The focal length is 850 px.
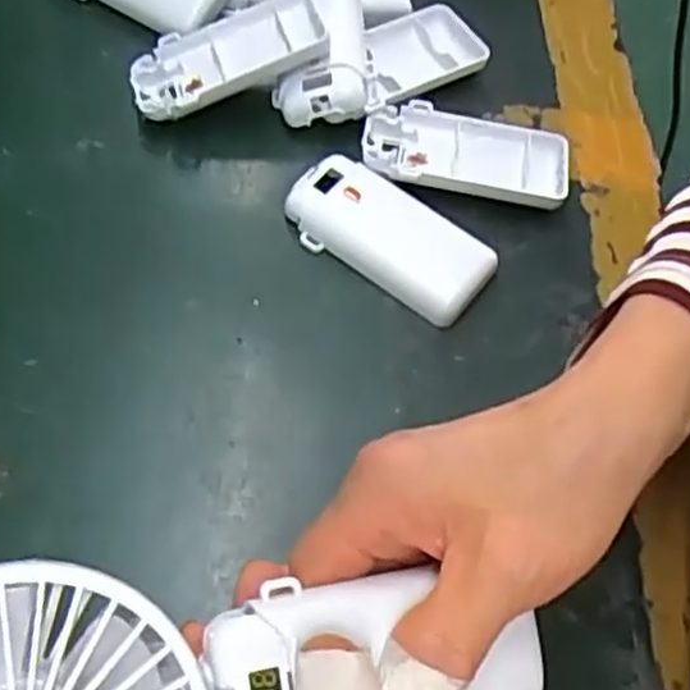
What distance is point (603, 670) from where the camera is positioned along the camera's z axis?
0.988 feet

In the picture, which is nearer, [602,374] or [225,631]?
[225,631]

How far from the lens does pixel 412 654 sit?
213 millimetres

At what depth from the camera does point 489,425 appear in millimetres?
233

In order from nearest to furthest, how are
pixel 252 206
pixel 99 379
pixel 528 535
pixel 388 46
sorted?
1. pixel 528 535
2. pixel 99 379
3. pixel 252 206
4. pixel 388 46

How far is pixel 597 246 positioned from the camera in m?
0.394

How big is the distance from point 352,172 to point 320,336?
0.262 feet

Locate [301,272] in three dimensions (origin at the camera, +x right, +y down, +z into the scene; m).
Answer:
(-0.019, -0.032, 0.373)

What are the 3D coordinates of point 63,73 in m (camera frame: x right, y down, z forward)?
(-0.141, -0.136, 0.423)

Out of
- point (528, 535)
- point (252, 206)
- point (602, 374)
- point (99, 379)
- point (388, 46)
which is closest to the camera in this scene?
point (528, 535)

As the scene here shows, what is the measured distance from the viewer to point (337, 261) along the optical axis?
0.374m

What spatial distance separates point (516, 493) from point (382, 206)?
19.1 centimetres

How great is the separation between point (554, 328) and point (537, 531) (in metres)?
0.168

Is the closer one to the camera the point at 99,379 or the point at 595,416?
the point at 595,416

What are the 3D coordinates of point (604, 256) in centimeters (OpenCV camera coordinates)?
(11.9, -4.0, 39.0)

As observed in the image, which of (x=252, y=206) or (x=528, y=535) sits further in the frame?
(x=252, y=206)

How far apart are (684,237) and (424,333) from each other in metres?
0.118

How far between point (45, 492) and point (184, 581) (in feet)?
0.208

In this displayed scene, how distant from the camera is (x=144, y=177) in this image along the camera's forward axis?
15.32 inches

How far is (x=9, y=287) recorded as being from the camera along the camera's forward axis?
35.0cm

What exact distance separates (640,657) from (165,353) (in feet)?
0.699

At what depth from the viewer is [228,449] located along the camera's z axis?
326 millimetres

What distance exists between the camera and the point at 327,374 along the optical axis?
1.143 feet
